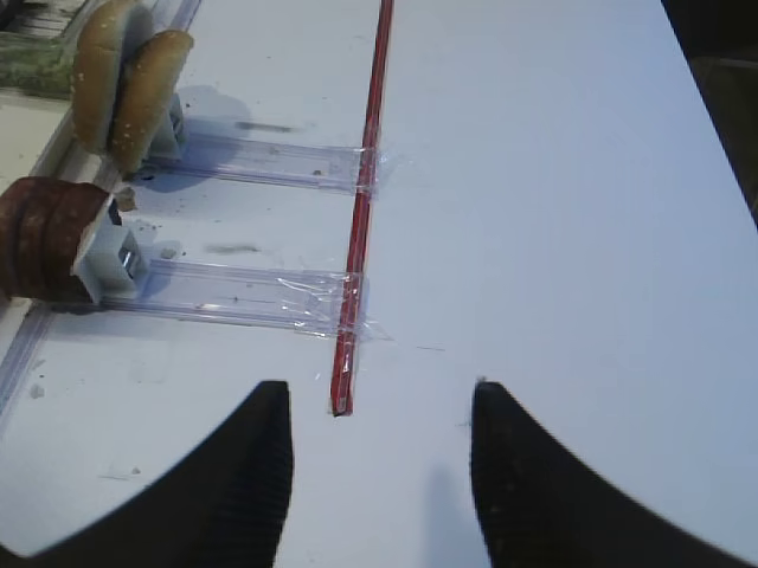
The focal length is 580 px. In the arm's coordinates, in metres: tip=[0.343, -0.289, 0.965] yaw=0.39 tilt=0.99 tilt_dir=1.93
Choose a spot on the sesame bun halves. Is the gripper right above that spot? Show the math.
Sesame bun halves: at (128, 73)
Where the gripper would land: (360, 538)
Error right in the picture: about -0.133 m
Error up in the picture: about 0.219 m
Picture right, in the arm's axes = (cos(yaw), sin(yaw)) = (cos(0.39), sin(0.39)) = (0.925, 0.380)
Picture up, in the arm's axes = (-sin(yaw), cos(yaw)) = (-0.380, 0.925)
Move = error right * picture right + error up * picture up = -0.133 * (0.925, 0.380) + 0.219 * (-0.380, 0.925) = (-0.206, 0.152) m
Target = tip + move = (0.343, -0.289) + (-0.206, 0.152) = (0.137, -0.137) m
Length of the move = sqrt((-0.206)^2 + 0.152^2) = 0.256 m
Lined up (within 0.02 m)? 0.256 >= 0.02, so no
